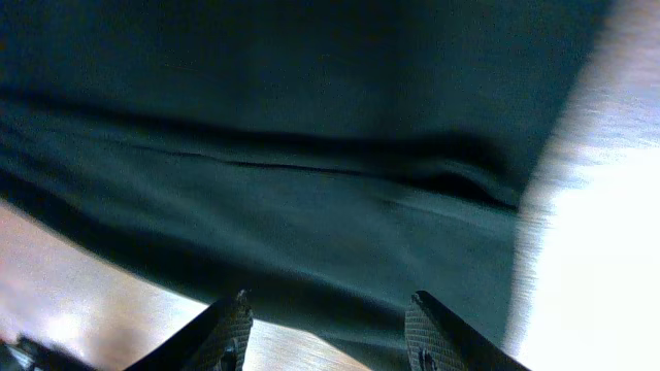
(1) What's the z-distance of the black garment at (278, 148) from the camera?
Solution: Depth: 14.5 cm.
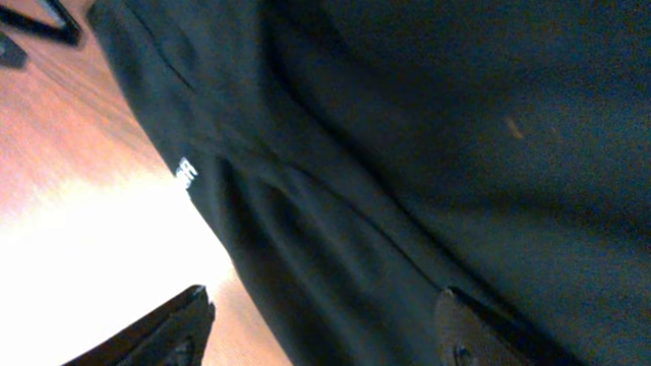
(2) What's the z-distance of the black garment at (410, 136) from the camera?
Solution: Depth: 17.7 cm.
